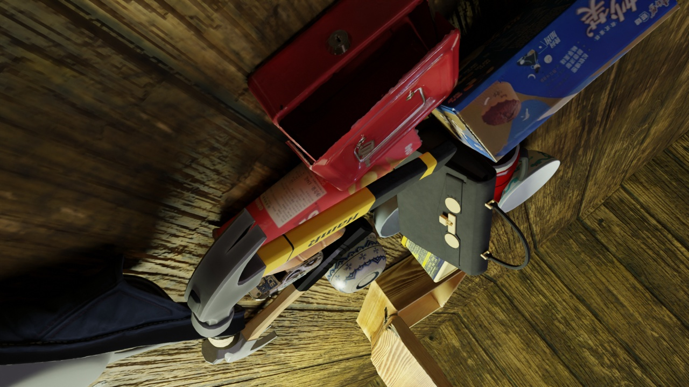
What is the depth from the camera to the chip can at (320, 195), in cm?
53.0
